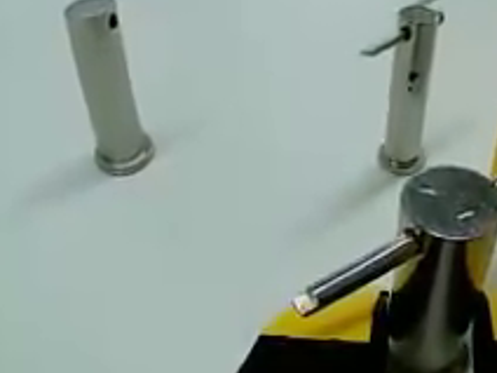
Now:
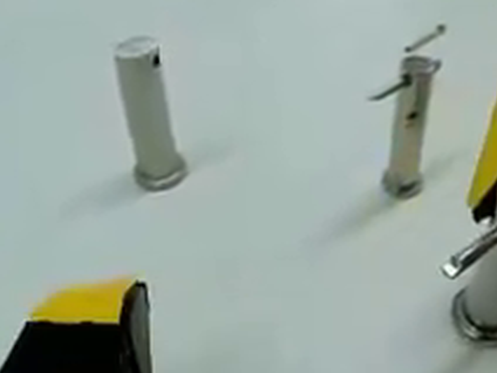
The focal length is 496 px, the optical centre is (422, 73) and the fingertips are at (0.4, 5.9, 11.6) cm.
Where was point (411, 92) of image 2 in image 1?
[410, 48]
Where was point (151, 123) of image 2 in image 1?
[110, 95]
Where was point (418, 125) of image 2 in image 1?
[420, 89]
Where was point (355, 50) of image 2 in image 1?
[340, 21]
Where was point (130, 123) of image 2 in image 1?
[86, 95]
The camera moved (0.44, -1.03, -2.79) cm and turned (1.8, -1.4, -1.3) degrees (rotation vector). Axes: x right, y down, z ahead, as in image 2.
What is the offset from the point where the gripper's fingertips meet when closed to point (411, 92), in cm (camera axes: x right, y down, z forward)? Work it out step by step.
Same point in image 1: (410, 48)
Lens distortion: small
Corrected for the turn = (410, 48) rotated by (-1.8, 1.4, 1.3) degrees = (423, 63)
Disparity in y = 63 - 92 = -29 px
Pixels from centre = 63 - 73 = -10 px
Depth = (focal length · move down - pixels from centre · move ahead) / disparity = (496 · (-1.03) - (-10) · (-2.79)) / (-29) = (-510.88 - 27.9) / (-29) = -538.78 / (-29) = 18.6 cm
Right of the camera = (x - centre x) · depth / focal length = (411 - 422) · 18.6 / 496 = -0.4 cm
Down from the camera = (y - centre y) · depth / focal length = (92 - 73) · 18.6 / 496 = 0.7 cm
From the fingertips = (right, down, depth) - fingertips = (-0.4, 0.7, 18.6) - (0.4, 5.9, 11.6) = (-0.8, -5.2, 7.0) cm
Would closing now pinch that exact spot? no
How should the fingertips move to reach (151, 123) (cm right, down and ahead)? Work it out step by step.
Same point in image 1: (110, 95)
Lens distortion: too large to triangulate
Depth ≈ 18.1 cm
Right of the camera ≈ -11.1 cm
Down from the camera ≈ 2.0 cm
From the fingertips = (right, down, depth) - fingertips = (-11.1, 2.0, 18.1) - (0.4, 5.9, 11.6) = (-11.5, -3.9, 6.5) cm
Would closing now pinch that exact spot? no
